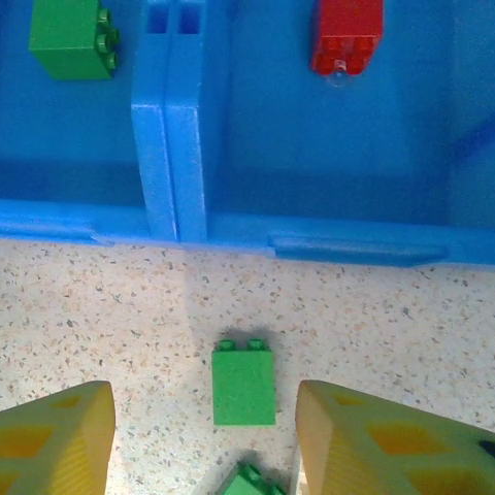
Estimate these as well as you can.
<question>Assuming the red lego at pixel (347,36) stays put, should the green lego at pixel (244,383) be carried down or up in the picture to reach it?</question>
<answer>up</answer>
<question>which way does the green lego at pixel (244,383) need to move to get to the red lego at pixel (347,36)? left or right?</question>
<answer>right</answer>
